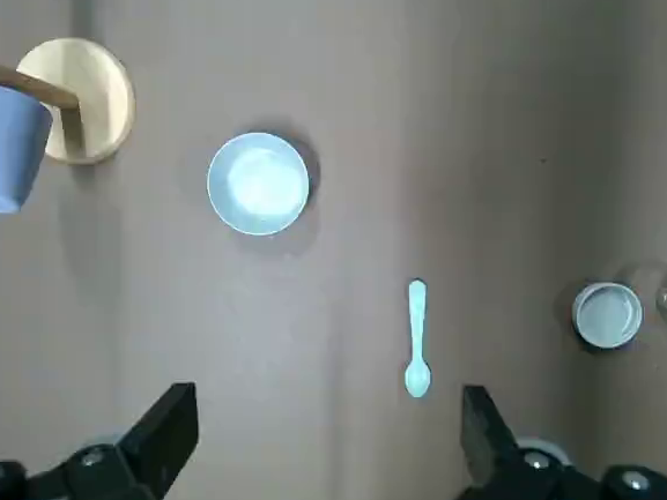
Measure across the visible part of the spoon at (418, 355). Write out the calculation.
Actual size ~ 16.0 cm
Edges: (416, 397), (422, 281)
Size in the image = sqrt((422 - 416)**2 + (397 - 281)**2) = 116 px
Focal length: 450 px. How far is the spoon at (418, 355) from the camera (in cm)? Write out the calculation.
Distance = focal length * actual size / size in the image = 450 * 16.0 / 116 = 62.1 cm
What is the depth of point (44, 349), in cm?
59.7
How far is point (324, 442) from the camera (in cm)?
61.4
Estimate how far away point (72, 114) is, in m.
0.55
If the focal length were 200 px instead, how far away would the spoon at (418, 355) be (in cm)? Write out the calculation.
Distance = focal length * actual size / size in the image = 200 * 16.0 / 116 = 27.6 cm
